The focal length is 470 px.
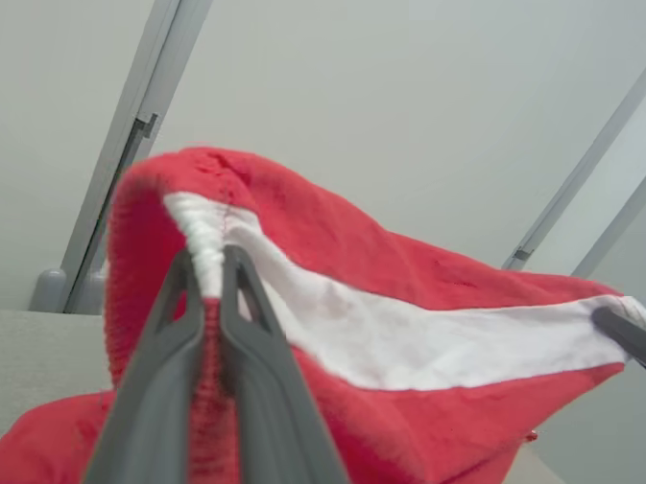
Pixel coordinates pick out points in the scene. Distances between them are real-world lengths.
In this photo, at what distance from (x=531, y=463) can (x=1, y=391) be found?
58.4cm

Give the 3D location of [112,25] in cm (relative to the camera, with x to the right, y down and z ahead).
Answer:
(-24.4, -25.7, 50.8)

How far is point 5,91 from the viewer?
1.549ft

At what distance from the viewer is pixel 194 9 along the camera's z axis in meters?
0.558

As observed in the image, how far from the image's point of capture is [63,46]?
0.486 metres

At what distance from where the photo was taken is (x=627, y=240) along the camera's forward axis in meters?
1.279

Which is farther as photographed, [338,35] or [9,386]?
[338,35]

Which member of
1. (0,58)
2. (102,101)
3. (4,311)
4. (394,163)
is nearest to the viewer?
(4,311)

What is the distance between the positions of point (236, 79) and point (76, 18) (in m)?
0.225

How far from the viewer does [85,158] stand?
0.567 metres

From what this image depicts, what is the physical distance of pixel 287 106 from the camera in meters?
0.707

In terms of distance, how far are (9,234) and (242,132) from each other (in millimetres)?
358

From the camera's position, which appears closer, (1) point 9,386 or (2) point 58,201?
(1) point 9,386

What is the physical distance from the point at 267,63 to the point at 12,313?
0.468m

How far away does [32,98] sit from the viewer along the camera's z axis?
49.3cm

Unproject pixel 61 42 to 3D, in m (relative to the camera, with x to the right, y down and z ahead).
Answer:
(-0.295, -0.231, 0.483)

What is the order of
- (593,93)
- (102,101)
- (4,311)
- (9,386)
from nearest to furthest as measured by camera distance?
(9,386) → (4,311) → (102,101) → (593,93)

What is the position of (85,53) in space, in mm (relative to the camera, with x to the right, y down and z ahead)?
(-276, -225, 505)

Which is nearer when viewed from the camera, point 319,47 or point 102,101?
point 102,101

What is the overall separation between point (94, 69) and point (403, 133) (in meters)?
0.537

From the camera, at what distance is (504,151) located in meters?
1.048

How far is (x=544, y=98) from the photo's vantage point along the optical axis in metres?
1.026

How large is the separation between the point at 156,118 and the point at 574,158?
99.3 centimetres
